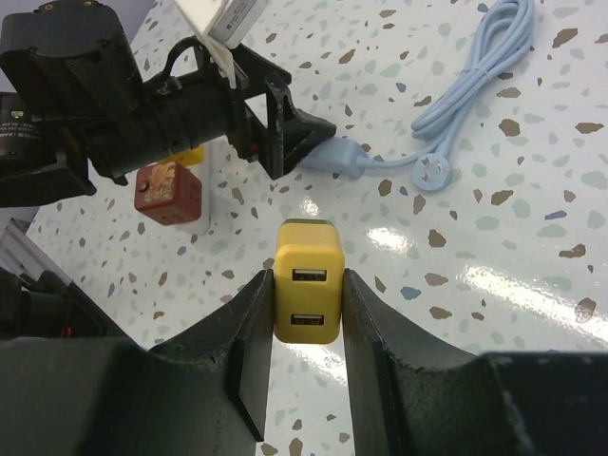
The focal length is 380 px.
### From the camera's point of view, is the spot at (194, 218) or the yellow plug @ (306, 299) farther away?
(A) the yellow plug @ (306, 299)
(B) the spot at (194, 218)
(B) the spot at (194, 218)

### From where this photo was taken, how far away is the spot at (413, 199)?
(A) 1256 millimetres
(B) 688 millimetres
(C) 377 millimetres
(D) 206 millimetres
(C) 377 millimetres

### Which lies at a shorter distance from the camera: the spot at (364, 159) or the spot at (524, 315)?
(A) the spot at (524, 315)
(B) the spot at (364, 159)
(A) the spot at (524, 315)

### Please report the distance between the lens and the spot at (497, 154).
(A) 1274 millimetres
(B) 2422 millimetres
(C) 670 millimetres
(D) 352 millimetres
(D) 352 millimetres

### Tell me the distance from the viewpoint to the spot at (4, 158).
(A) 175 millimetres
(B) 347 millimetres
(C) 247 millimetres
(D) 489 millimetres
(C) 247 millimetres

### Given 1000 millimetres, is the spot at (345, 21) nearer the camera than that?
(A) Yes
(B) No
(A) Yes

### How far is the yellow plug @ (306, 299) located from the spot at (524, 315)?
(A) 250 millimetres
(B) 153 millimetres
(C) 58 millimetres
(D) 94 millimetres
(A) 250 millimetres

